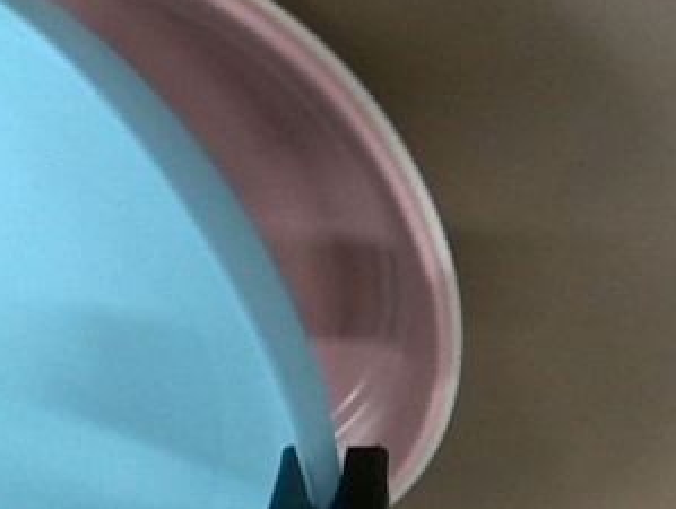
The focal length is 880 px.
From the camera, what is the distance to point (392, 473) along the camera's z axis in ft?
0.726

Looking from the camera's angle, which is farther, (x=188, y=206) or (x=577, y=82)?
(x=577, y=82)

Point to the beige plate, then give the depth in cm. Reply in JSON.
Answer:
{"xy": [446, 281], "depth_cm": 20.1}

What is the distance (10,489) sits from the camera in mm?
225

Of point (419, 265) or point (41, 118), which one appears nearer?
point (41, 118)

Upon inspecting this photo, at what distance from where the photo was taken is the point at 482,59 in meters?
0.201

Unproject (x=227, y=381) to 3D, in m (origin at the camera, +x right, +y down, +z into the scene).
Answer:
(-0.021, 0.024, 0.177)

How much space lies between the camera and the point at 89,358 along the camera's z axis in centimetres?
19.5

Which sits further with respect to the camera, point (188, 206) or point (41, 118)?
point (41, 118)

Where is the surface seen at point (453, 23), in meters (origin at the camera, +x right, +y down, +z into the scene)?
(0.027, -0.054, 0.200)

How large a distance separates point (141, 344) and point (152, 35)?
0.074m

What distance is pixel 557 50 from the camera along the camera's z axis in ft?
0.637

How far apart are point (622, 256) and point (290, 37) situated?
0.097m

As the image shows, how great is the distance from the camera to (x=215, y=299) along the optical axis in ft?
0.551

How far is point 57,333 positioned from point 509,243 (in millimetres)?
110

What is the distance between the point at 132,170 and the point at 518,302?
0.371ft

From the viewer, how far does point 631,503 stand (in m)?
0.249

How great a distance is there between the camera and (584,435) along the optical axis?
243 millimetres

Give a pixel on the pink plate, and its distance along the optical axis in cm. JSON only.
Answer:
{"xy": [322, 236], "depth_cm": 22.3}
